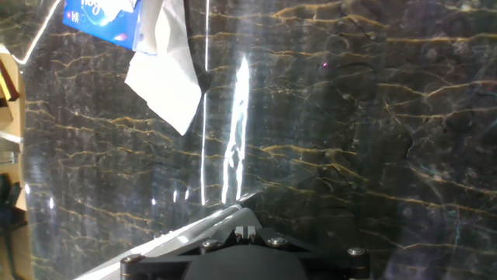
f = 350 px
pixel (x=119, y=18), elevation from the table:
0.046 m.
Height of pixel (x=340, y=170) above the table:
0.000 m.
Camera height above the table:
0.348 m.
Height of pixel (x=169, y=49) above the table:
0.028 m.
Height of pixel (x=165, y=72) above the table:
0.018 m.
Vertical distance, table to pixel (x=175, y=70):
0.022 m.
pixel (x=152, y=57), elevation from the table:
0.019 m.
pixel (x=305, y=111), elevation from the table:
0.000 m.
